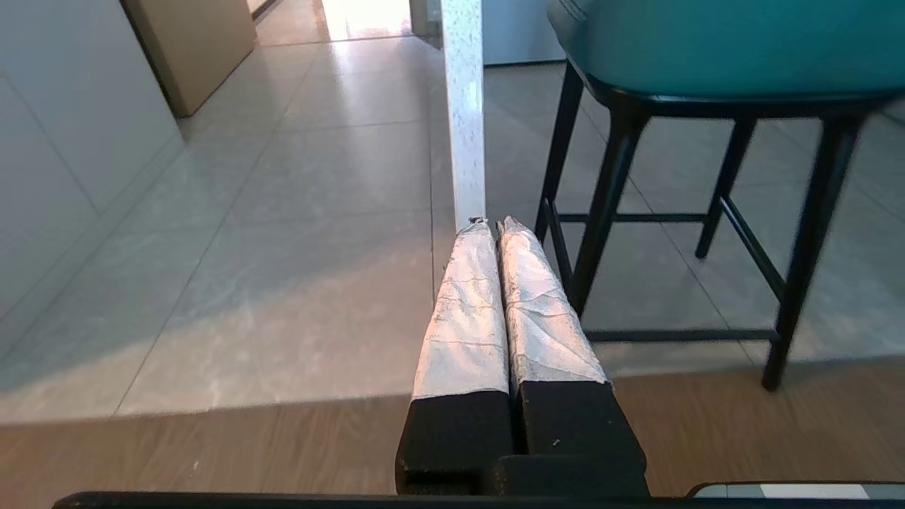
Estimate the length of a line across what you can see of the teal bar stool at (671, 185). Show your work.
Actual size: about 48.2 cm
Edges: (544, 178), (839, 195)
Size in the image = sqrt((839 - 544)^2 + (195 - 178)^2) = 295 px
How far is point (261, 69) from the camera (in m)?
2.320
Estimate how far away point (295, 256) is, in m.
1.172
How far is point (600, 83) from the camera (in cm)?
53.7
